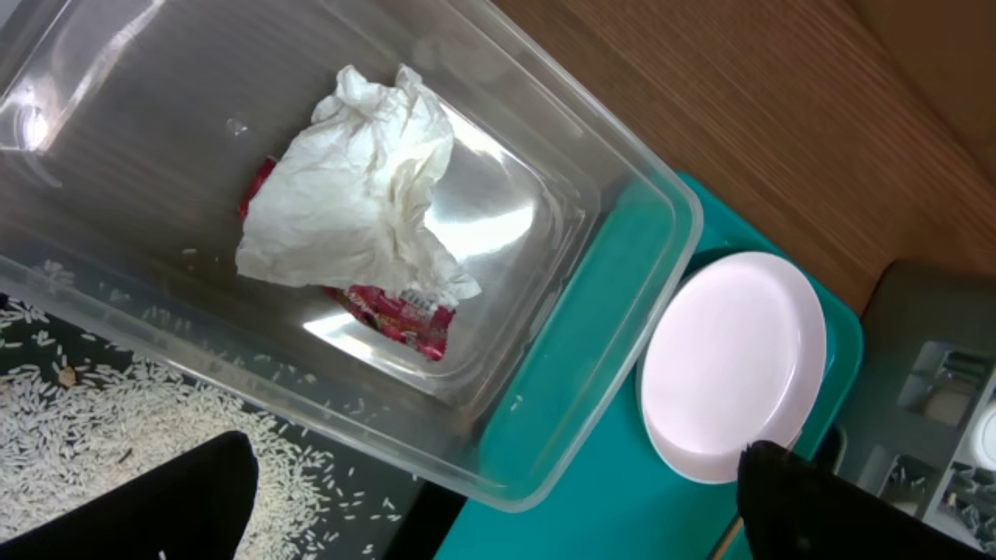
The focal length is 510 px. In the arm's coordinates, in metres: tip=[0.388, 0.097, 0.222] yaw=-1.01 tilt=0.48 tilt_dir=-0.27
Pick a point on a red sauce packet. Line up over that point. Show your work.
Red sauce packet: at (406, 318)
Spot straight below the gripper: (375, 299)
Error right in the image ≈ 0.017 m
Error up in the image ≈ -0.012 m
Image right, in the arm's axes = (cos(yaw), sin(yaw)) = (cos(-1.01), sin(-1.01)) = (0.532, -0.847)
Image up, in the arm's axes = (-sin(yaw), cos(yaw)) = (0.847, 0.532)
Move = error right · image right + error up · image up = 0.017 · (0.532, -0.847) + (-0.012) · (0.847, 0.532) = (-0.001, -0.021) m
Target = tip + move = (0.388, 0.097) + (-0.001, -0.021) = (0.387, 0.076) m
Distance to move = √((-0.001)² + (-0.021)²) = 0.021 m
Already lined up (within 0.02 m)? 0.021 ≥ 0.02, so no
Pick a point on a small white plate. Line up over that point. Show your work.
Small white plate: at (732, 366)
Spot straight below the gripper: (375, 299)
Error right in the image ≈ 0.291 m
Error up in the image ≈ -0.080 m
Image right, in the arm's axes = (cos(yaw), sin(yaw)) = (cos(-1.01), sin(-1.01)) = (0.532, -0.847)
Image up, in the arm's axes = (-sin(yaw), cos(yaw)) = (0.847, 0.532)
Move = error right · image right + error up · image up = 0.291 · (0.532, -0.847) + (-0.080) · (0.847, 0.532) = (0.087, -0.289) m
Target = tip + move = (0.388, 0.097) + (0.087, -0.289) = (0.475, -0.192) m
Distance to move = √(0.087² + (-0.289)²) = 0.302 m
Already lined up (within 0.02 m)? 0.302 ≥ 0.02, so no
